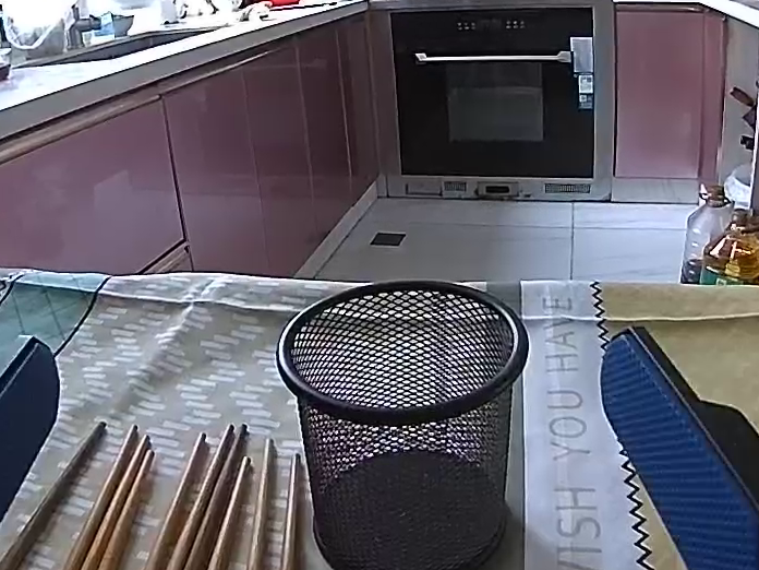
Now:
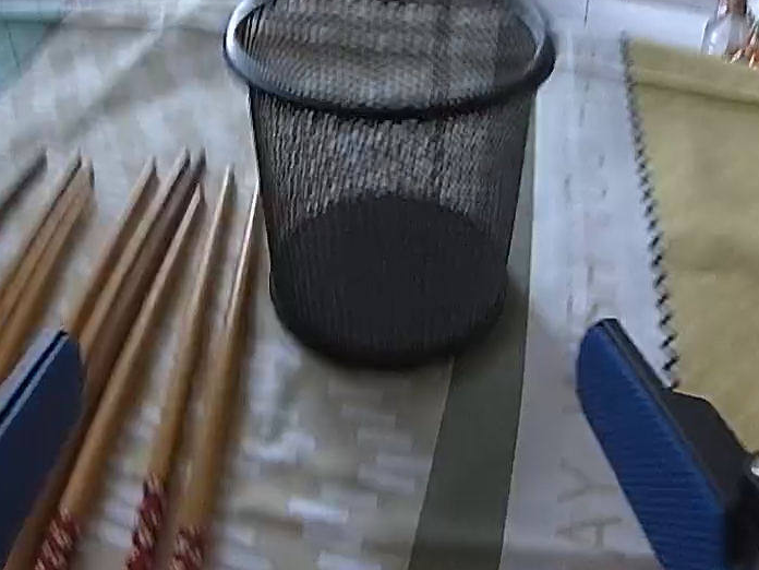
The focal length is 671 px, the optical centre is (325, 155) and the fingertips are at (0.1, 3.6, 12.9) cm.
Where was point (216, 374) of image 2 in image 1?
out of view
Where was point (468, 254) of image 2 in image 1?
[473, 499]
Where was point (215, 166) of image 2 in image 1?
[256, 435]
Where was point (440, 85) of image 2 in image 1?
[441, 382]
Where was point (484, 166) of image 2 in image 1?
[480, 431]
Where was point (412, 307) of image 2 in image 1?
[432, 540]
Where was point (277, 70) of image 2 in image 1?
[315, 375]
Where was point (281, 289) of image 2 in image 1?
[324, 534]
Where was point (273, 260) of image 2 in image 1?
[315, 511]
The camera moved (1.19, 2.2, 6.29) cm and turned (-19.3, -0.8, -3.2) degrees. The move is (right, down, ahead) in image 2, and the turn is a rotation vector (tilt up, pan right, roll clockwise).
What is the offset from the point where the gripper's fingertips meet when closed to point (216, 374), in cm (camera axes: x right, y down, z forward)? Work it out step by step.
In image 1: out of view, so can't triangulate
Depth: about 20.0 cm
Right of the camera: about -3.4 cm
Down from the camera: about 6.9 cm
From the fingertips = (right, down, depth) - fingertips = (-3.4, 6.9, 20.0) - (0.1, 3.6, 12.9) = (-3.5, 3.3, 7.1) cm
Between the fingers? no
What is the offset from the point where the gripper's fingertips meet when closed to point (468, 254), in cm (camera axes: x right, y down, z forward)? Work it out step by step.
In image 1: (473, 499)
Lens distortion: too large to triangulate
Depth: about 18.3 cm
Right of the camera = (x - centre x) * depth / focal length = (468 - 325) * 18.3 / 671 = 3.9 cm
Down from the camera = (y - centre y) * depth / focal length = (254 - 155) * 18.3 / 671 = 2.7 cm
From the fingertips = (right, down, depth) - fingertips = (3.9, 2.7, 18.3) - (0.1, 3.6, 12.9) = (3.8, -0.9, 5.4) cm
Between the fingers? no
